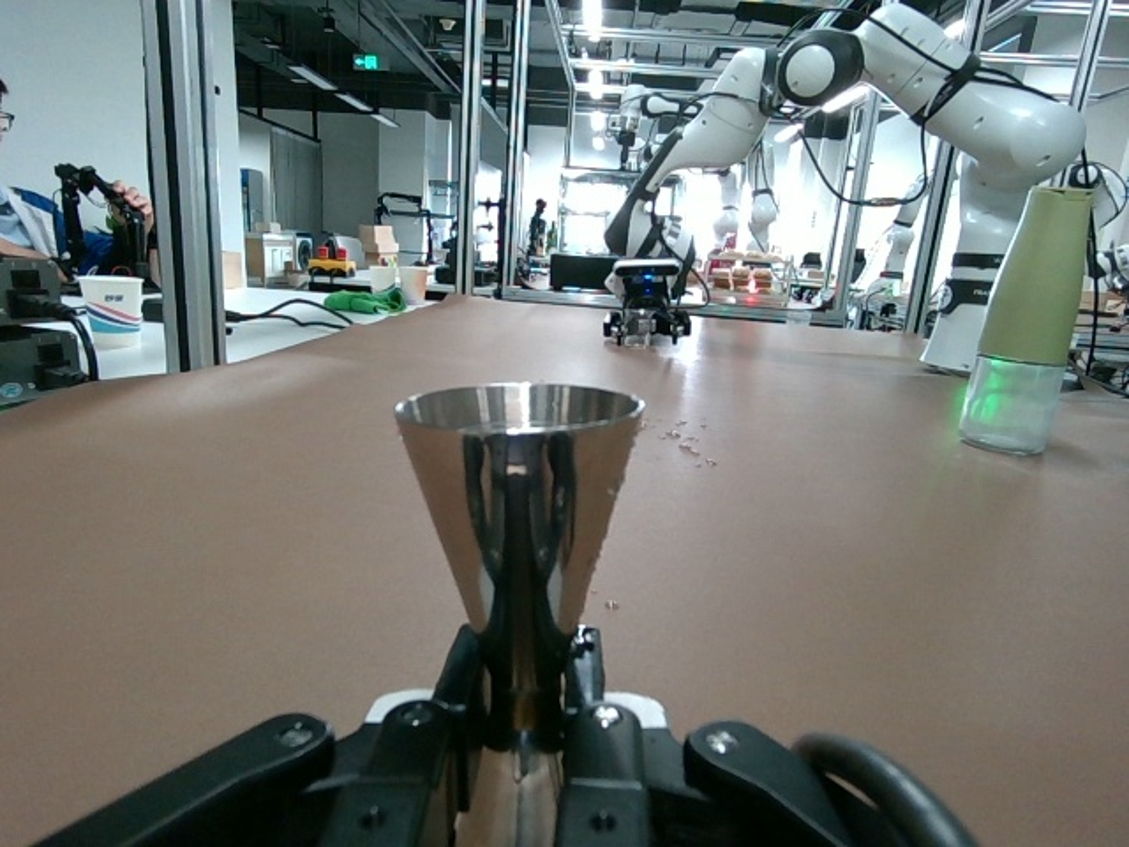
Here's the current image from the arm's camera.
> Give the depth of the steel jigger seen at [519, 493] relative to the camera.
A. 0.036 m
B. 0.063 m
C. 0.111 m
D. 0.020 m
C.
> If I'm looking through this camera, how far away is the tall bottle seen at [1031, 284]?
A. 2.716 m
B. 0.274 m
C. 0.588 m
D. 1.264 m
C.
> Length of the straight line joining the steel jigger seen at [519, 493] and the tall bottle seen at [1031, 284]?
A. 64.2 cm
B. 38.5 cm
A.
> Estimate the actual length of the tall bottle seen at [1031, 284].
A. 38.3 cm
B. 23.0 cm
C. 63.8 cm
B.
